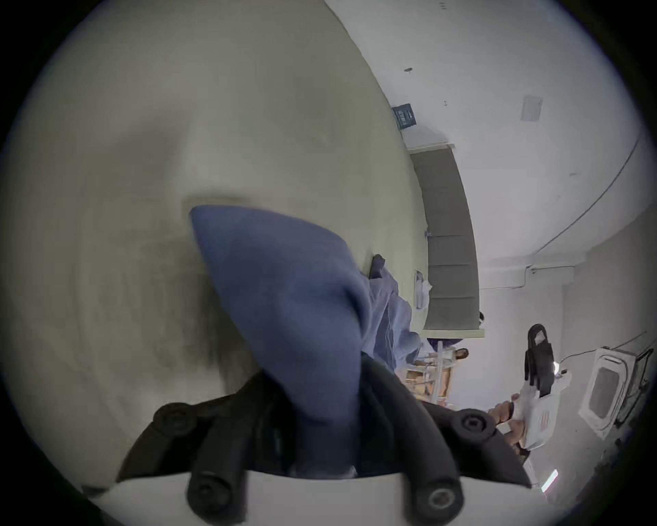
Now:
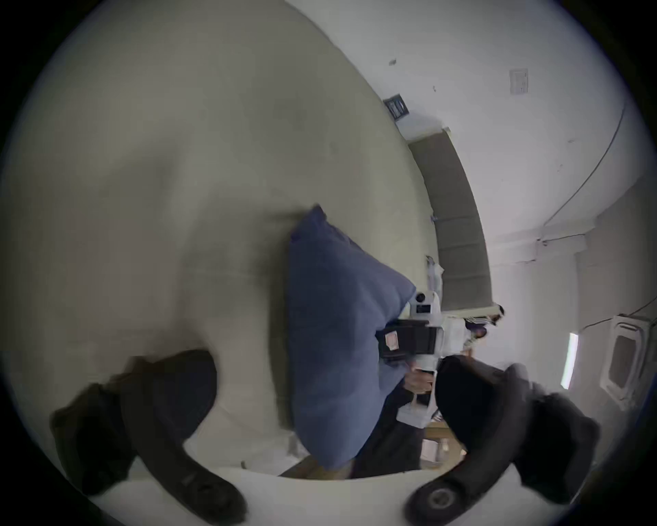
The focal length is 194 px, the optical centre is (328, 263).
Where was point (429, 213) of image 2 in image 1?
[423, 228]
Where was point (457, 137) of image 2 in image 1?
[460, 155]
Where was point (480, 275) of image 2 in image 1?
[469, 296]
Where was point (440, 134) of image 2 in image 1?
[444, 149]
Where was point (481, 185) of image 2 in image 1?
[478, 207]
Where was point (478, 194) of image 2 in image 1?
[474, 215]
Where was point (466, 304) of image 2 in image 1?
[451, 324]
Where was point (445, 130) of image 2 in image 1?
[449, 147]
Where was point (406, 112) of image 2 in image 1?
[413, 123]
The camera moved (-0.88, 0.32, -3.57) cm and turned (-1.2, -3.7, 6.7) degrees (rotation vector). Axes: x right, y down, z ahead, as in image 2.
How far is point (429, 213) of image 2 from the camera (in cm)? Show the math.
Match in image 1: (423, 228)
Lens distortion: too large to triangulate
Depth ≈ 89.5 cm
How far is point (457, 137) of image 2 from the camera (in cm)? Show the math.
Match in image 1: (460, 155)
Lens distortion: too large to triangulate
Depth ≈ 105.0 cm
